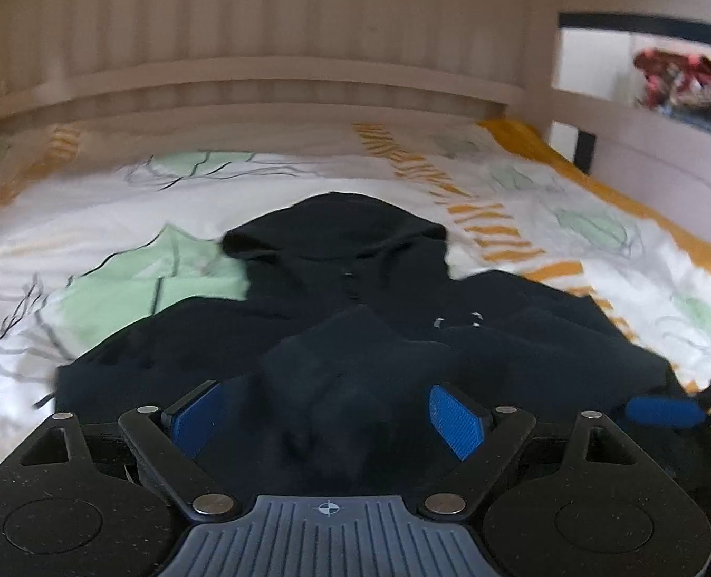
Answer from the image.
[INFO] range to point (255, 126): 89 cm
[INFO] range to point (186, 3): 79 cm
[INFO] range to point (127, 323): 29 cm
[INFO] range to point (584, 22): 79 cm
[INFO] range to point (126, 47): 80 cm
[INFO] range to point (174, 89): 90 cm
